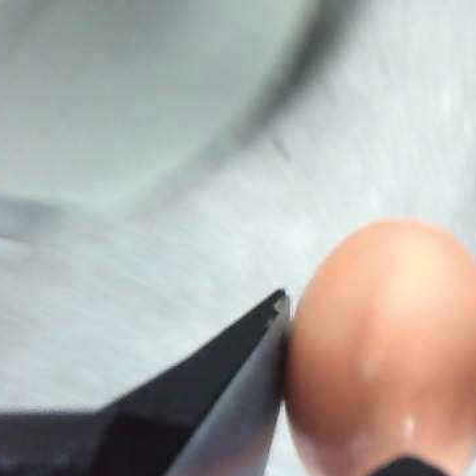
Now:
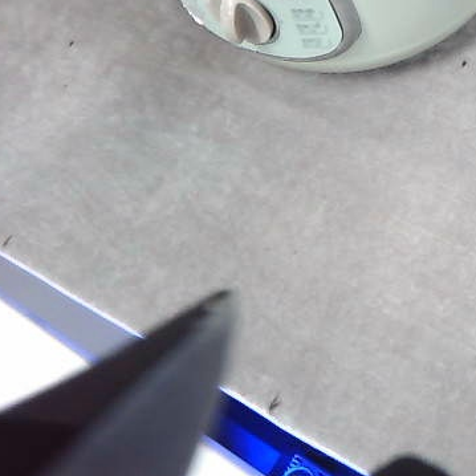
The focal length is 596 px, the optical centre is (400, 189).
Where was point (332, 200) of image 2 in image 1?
hidden
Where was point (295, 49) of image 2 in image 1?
out of view
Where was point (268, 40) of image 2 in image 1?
out of view
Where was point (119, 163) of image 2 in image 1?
out of view
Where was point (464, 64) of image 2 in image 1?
[286, 151]
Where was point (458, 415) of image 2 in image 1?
out of view
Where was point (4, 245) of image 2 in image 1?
out of view
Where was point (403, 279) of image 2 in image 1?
out of view
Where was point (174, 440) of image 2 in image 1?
on the gripper
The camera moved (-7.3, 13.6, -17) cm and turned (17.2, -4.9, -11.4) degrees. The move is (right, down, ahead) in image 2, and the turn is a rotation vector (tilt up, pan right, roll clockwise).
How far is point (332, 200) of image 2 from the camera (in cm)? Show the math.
In image 1: hidden, so can't triangulate
Depth by eye: about 38.4 cm
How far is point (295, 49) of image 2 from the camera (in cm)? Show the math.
In image 1: out of view, so can't triangulate
Depth by eye: about 36.4 cm
